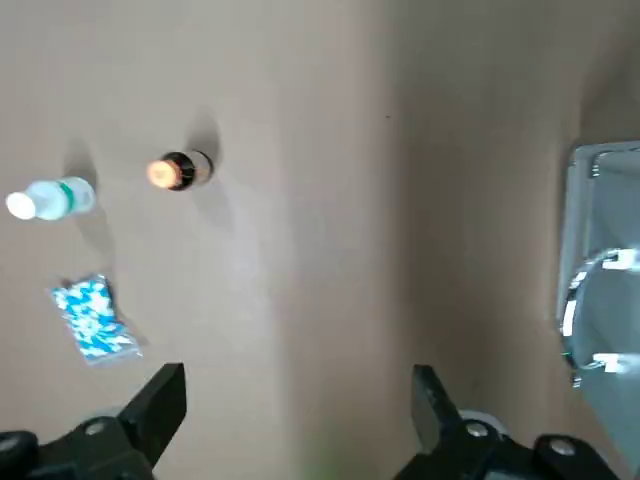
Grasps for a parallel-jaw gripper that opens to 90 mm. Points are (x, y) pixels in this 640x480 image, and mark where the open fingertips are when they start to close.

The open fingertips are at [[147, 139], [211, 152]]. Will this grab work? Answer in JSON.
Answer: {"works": false, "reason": "slips"}

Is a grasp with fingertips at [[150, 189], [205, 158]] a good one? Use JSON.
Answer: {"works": true}

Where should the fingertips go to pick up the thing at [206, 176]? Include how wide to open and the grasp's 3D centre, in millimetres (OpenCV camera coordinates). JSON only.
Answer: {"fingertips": [[156, 190], [185, 142]], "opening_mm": 66, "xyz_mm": [-172, -90, 438]}

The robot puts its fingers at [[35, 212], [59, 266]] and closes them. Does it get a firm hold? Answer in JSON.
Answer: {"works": false, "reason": "finger_hits_object"}

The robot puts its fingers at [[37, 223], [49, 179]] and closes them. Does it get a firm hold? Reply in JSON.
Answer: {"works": true}

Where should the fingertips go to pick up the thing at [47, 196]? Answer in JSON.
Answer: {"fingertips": [[14, 180], [70, 222]]}

